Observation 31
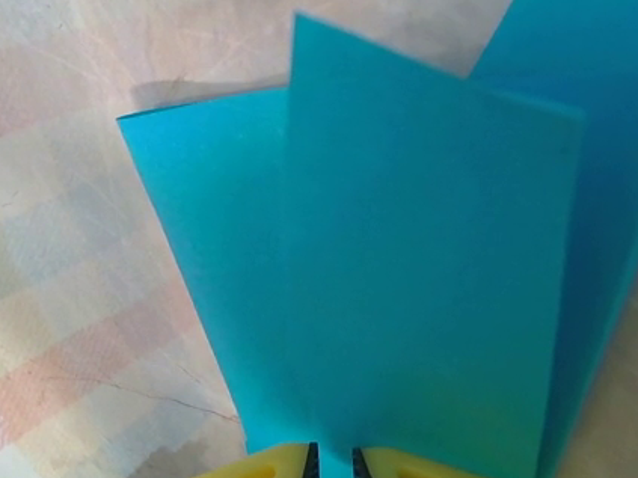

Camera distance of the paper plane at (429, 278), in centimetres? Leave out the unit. 6.6
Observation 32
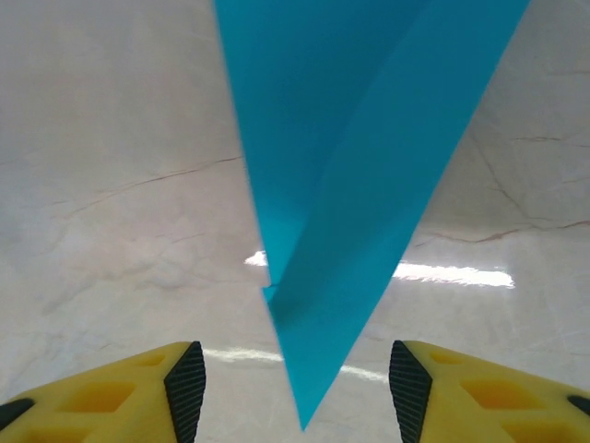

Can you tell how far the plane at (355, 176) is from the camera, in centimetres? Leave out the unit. 12.1
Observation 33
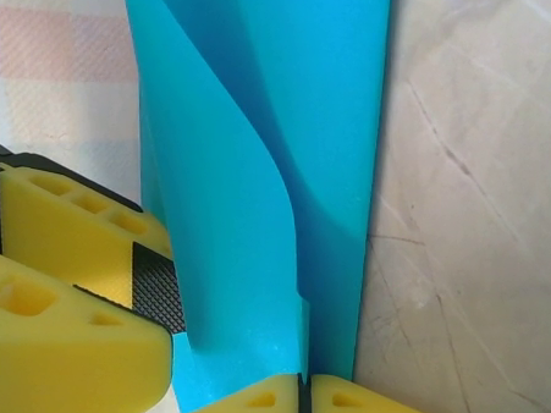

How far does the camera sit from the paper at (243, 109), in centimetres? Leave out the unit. 9.5
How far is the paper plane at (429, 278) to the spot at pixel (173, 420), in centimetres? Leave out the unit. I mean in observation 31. 9.4
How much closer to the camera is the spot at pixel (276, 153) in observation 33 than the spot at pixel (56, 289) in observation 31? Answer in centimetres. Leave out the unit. 6.4
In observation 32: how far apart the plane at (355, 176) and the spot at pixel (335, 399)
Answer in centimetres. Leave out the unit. 10.8
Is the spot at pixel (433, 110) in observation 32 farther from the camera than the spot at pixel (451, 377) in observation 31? yes
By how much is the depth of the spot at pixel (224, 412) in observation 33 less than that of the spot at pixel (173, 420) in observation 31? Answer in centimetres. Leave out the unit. 6.5
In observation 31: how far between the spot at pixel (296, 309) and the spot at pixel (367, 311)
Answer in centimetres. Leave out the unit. 1.4
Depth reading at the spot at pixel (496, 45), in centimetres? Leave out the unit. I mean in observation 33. 5.9
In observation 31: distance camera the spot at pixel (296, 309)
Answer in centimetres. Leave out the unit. 8.6
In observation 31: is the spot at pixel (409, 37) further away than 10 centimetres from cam no
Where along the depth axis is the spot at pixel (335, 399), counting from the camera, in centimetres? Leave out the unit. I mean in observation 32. 16.7
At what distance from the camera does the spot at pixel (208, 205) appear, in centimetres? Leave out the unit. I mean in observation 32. 14.7
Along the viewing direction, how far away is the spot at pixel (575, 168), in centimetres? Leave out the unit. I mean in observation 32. 10.0
